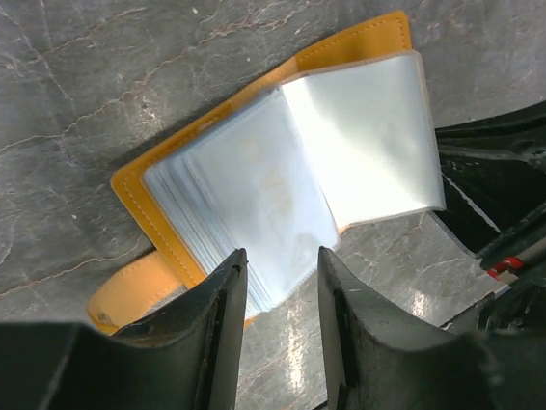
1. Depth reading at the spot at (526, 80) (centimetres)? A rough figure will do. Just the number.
31
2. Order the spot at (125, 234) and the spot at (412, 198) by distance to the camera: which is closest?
spot at (125, 234)
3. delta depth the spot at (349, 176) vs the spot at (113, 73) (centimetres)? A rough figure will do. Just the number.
5
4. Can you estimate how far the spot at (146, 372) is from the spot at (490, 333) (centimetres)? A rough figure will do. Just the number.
4
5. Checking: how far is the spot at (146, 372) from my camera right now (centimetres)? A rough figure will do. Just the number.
5
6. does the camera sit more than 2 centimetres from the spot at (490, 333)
Yes.
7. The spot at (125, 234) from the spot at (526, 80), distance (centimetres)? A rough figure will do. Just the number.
33
